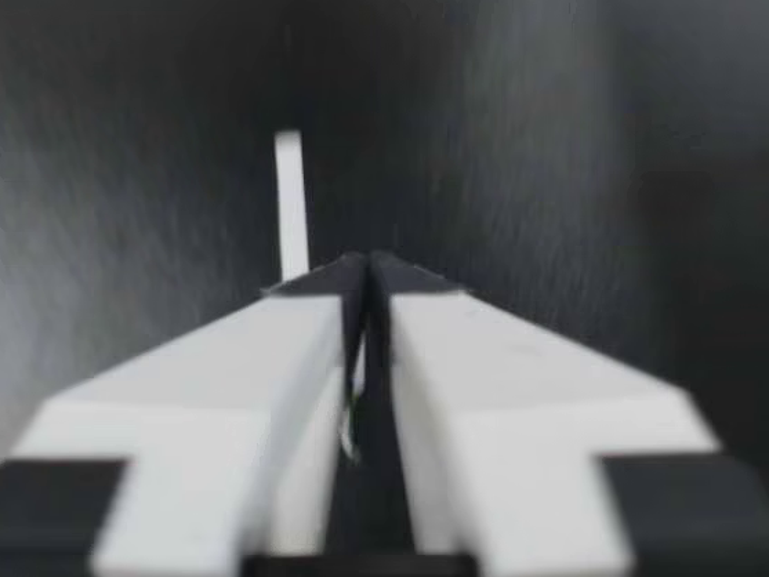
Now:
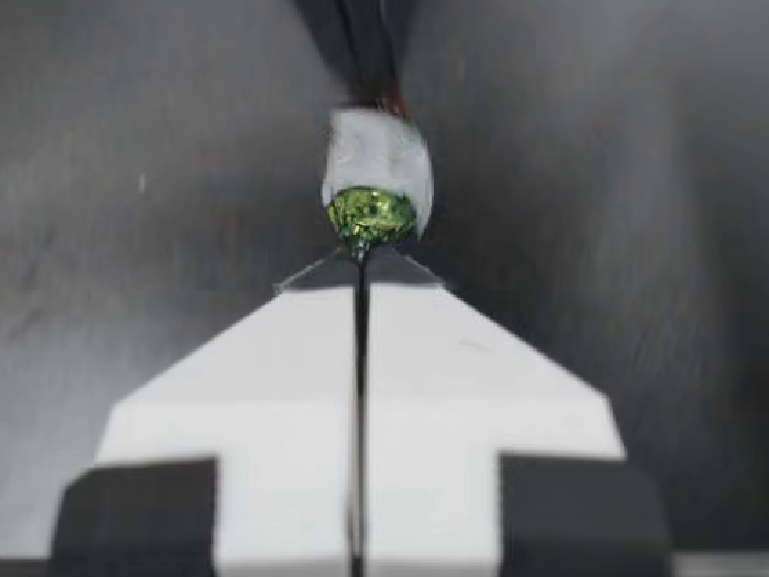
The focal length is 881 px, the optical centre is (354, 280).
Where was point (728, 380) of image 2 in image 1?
[617, 187]
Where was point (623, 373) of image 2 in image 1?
[504, 175]
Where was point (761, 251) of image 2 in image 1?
[665, 51]
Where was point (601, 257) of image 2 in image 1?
[489, 47]
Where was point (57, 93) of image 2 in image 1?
out of view
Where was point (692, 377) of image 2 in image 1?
[578, 182]
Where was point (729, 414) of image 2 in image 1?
[615, 224]
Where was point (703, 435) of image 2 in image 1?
[585, 245]
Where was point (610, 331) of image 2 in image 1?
[494, 129]
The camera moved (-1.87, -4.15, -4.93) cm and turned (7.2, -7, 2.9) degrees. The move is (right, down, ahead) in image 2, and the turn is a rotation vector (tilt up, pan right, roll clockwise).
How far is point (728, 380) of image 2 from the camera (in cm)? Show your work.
Match in image 1: (617, 187)
Lens distortion: small
Without the rotation = (617, 187) rotated by (-7.2, 7, -2.9) degrees = (735, 280)
Disparity in y = 280 - 380 = -100 px
Pixels from centre = 280 - 280 = 0 px
Depth = (focal length * move down - pixels from centre * move ahead) / disparity = (881 * (-4.15) - 0 * (-4.93)) / (-100) = (-3656.15 - 0) / (-100) = -3656.15 / (-100) = 36.6 cm
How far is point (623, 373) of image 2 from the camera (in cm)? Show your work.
Match in image 1: (504, 175)
Lens distortion: small
Without the rotation = (504, 175) rotated by (-7.2, 7, -2.9) degrees = (613, 275)
Disparity in y = 275 - 373 = -98 px
Pixels from centre = 275 - 280 = -5 px
Depth = (focal length * move down - pixels from centre * move ahead) / disparity = (881 * (-4.15) - (-5) * (-4.93)) / (-98) = (-3656.15 - 24.65) / (-98) = -3680.8 / (-98) = 37.6 cm
